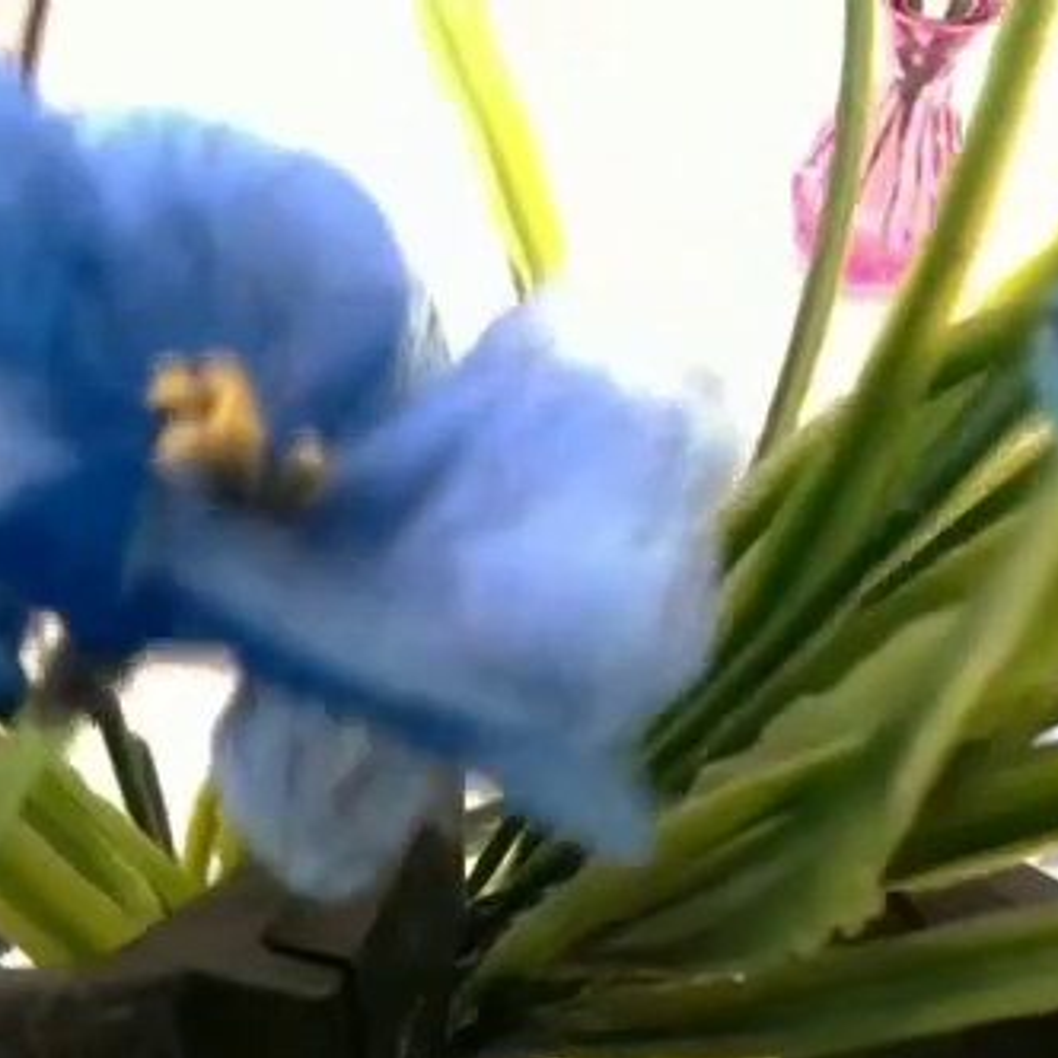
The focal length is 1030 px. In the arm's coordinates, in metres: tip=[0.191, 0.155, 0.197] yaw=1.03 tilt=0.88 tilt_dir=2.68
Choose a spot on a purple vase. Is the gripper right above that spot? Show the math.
Purple vase: pixel (913, 132)
Going straight down, the gripper lands at: (593, 755)
Error right in the image ≈ 0.118 m
Error up in the image ≈ 0.263 m
Image right, in the arm's axes = (cos(yaw), sin(yaw)) = (cos(1.03), sin(1.03)) = (0.515, 0.857)
Image up, in the arm's axes = (-sin(yaw), cos(yaw)) = (-0.857, 0.515)
Move = error right × image right + error up × image up = 0.118 × (0.515, 0.857) + 0.263 × (-0.857, 0.515) = (-0.165, 0.237) m
New position = tip + move = (0.191, 0.155) + (-0.165, 0.237) = (0.026, 0.392) m
Distance to move = √((-0.165)² + 0.237²) = 0.289 m
Lined up (within 0.02 m)? 0.289 ≥ 0.02, so no
